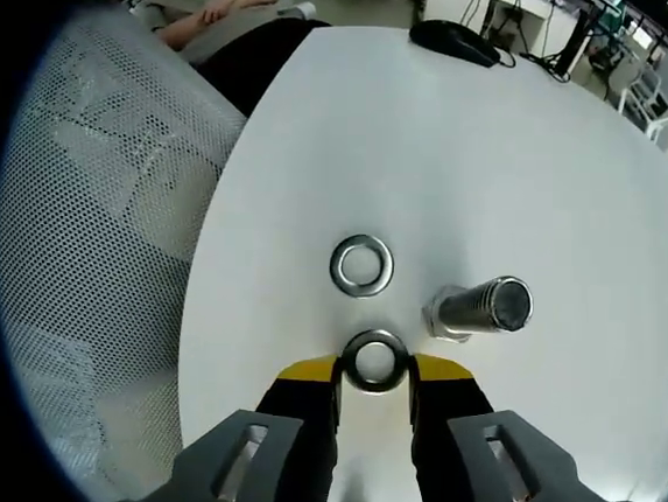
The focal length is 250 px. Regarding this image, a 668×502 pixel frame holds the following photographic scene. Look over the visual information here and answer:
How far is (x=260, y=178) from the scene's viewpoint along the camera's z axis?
6.73 inches

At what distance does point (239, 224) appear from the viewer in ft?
0.53

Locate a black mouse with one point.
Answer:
(455,41)

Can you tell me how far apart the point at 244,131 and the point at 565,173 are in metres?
0.29

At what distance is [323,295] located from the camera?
0.459ft

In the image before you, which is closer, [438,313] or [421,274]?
[438,313]

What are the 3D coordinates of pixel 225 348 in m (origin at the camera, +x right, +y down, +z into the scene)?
(-0.071, 0.062, 0.139)

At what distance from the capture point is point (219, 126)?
0.19 metres

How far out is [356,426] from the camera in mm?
115

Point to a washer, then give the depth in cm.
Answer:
(374,360), 12.5 cm

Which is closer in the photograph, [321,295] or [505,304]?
[505,304]

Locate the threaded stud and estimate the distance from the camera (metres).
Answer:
[480,307], 0.070 metres

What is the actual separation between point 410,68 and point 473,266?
8.11 inches

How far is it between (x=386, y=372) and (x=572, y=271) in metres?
0.15

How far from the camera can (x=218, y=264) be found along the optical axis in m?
0.16

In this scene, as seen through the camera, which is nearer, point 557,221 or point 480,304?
point 480,304

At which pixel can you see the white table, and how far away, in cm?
(534, 143), 15.0 cm

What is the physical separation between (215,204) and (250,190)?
31 millimetres

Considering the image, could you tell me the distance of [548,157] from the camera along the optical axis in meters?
0.14

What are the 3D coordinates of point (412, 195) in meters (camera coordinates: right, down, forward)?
(0.050, -0.036, 0.150)

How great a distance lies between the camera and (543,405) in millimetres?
94
